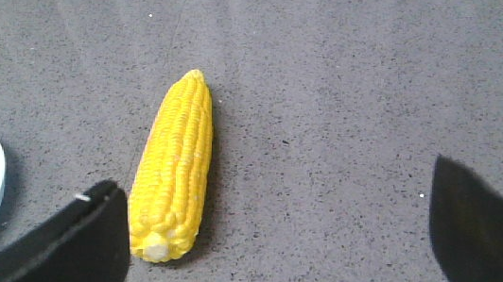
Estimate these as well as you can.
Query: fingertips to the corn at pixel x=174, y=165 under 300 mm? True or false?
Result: True
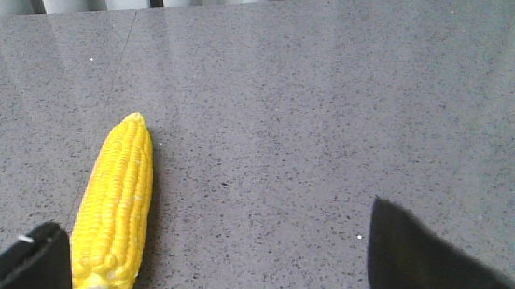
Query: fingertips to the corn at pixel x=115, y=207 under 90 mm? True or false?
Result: False
